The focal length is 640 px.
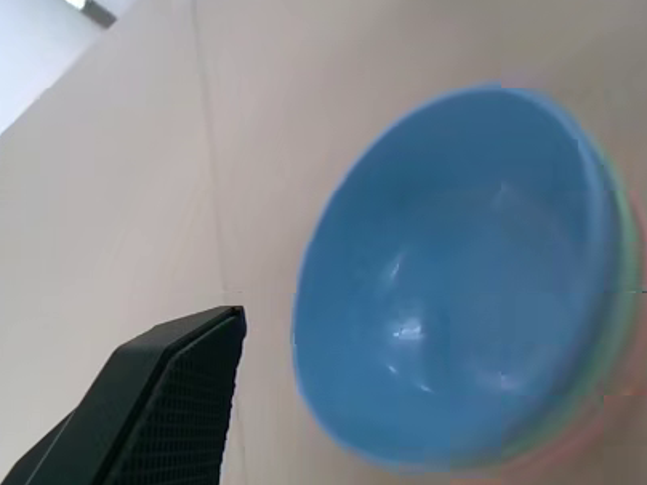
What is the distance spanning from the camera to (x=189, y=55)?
0.623 m

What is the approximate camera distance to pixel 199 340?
8.5cm

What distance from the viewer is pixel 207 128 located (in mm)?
537

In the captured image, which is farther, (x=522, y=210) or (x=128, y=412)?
(x=522, y=210)

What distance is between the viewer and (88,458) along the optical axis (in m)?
0.064

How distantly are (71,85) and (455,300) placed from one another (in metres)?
0.698

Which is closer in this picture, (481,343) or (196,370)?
(196,370)

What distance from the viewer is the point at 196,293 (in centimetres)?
44.9

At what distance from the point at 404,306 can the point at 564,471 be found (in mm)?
94

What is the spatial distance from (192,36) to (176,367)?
0.606 meters

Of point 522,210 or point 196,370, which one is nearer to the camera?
point 196,370

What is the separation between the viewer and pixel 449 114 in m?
0.245

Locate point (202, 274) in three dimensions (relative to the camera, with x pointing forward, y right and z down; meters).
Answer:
(0.453, -0.083, 0.023)

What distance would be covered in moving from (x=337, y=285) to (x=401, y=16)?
8.92 inches

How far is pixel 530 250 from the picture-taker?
0.801 ft

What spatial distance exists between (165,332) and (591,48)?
0.914 ft

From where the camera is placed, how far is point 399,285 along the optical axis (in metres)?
0.276

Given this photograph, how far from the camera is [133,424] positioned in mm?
69

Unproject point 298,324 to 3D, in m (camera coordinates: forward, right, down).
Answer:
(0.256, -0.010, 0.033)

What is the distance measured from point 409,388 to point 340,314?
0.042 meters

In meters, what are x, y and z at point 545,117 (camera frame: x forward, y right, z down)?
(0.214, 0.077, -0.044)
